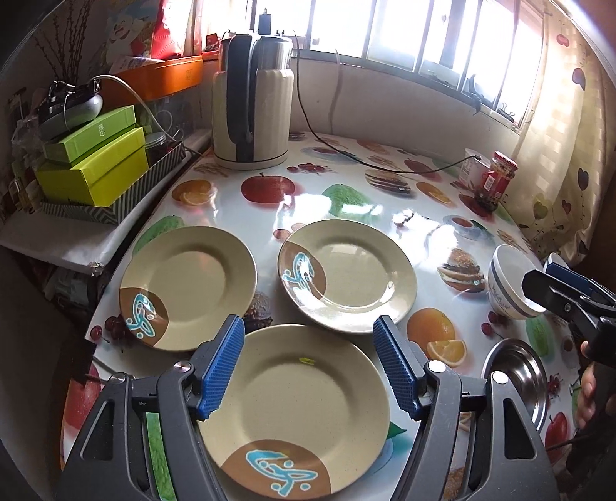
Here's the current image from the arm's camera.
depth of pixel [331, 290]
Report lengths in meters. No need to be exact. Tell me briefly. The distance between the lens and pixel [331, 290] is 0.23 m.
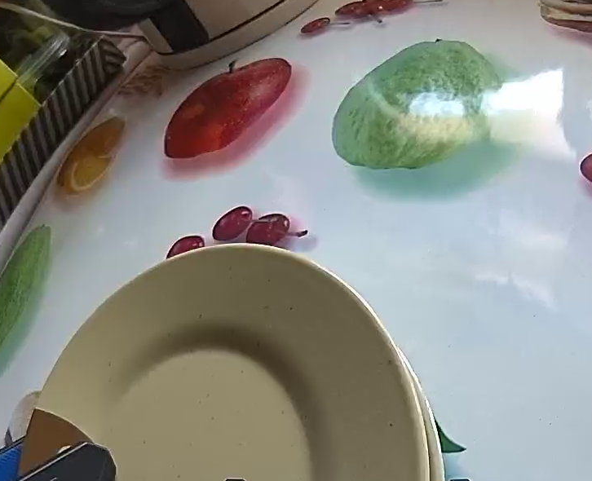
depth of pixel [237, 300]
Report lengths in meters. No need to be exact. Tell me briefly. The distance between the lens and pixel [237, 300] is 0.15 m.
